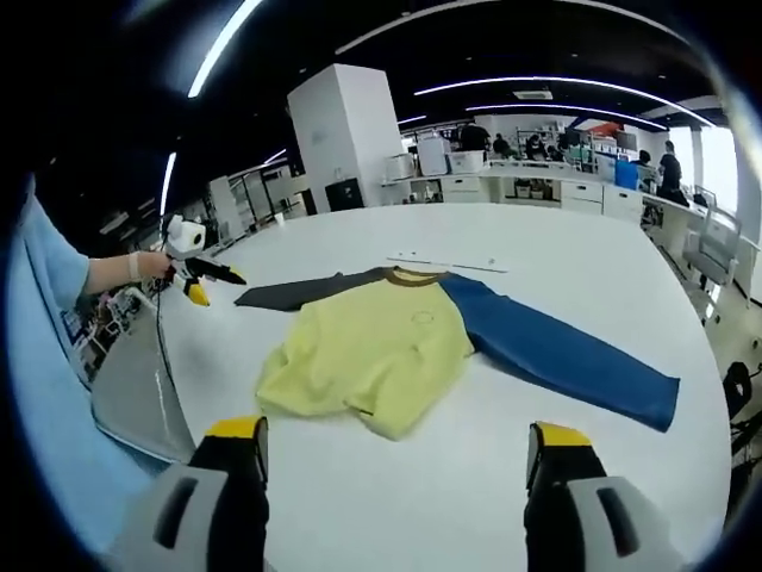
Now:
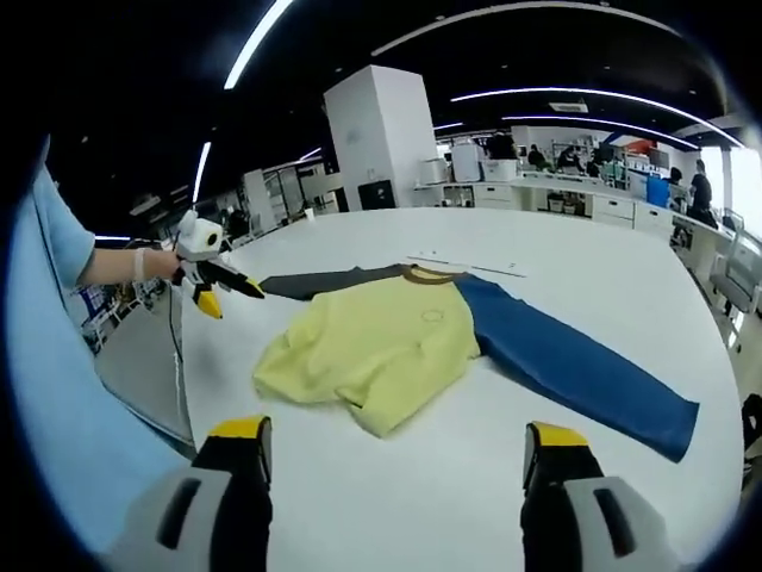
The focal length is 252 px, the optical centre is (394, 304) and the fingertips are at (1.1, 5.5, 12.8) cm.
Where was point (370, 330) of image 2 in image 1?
[365, 337]
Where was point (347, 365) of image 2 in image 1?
[349, 375]
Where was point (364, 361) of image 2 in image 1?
[367, 369]
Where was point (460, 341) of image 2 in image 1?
[454, 341]
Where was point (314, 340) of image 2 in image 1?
[311, 352]
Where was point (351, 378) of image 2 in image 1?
[356, 388]
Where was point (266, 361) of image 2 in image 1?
[267, 378]
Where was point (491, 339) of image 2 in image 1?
[482, 336]
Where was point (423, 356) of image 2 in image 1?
[422, 359]
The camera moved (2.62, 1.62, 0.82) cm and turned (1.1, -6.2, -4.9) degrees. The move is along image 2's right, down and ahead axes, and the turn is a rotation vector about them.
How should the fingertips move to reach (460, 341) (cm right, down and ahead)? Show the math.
Same point in image 1: (454, 341)
Lens distortion: small
Corrected for the turn = (454, 341) rotated by (-1.1, 6.2, 4.9) degrees = (480, 354)
Disparity in x = 480 - 460 = 20 px
Pixels from centre = 480 - 394 = 86 px
Depth = (focal length × move right - pixels from centre × move ahead) / disparity = (252 × 2.62 - 86 × 0.82) / 20 = (660.24 - 70.52) / 20 = 589.72 / 20 = 29.5 cm
Right of the camera ≈ 7.9 cm
Down from the camera ≈ 4.4 cm
From the fingertips = (right, down, depth) - fingertips = (7.9, 4.4, 29.5) - (1.1, 5.5, 12.8) = (6.8, -1.1, 16.7) cm
Between the fingers? no
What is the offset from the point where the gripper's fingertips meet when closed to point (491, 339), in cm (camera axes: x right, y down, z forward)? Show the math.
Same point in image 1: (482, 336)
Lens distortion: small
Corrected for the turn = (482, 336) rotated by (-1.1, 6.2, 4.9) degrees = (511, 351)
Disparity in x = 511 - 491 = 20 px
Pixels from centre = 511 - 394 = 117 px
Depth = (focal length × move right - pixels from centre × move ahead) / disparity = (252 × 2.62 - 117 × 0.82) / 20 = (660.24 - 95.94) / 20 = 564.3 / 20 = 28.2 cm
Right of the camera ≈ 11.5 cm
Down from the camera ≈ 4.1 cm
From the fingertips = (right, down, depth) - fingertips = (11.5, 4.1, 28.2) - (1.1, 5.5, 12.8) = (10.4, -1.4, 15.4) cm
Between the fingers? no
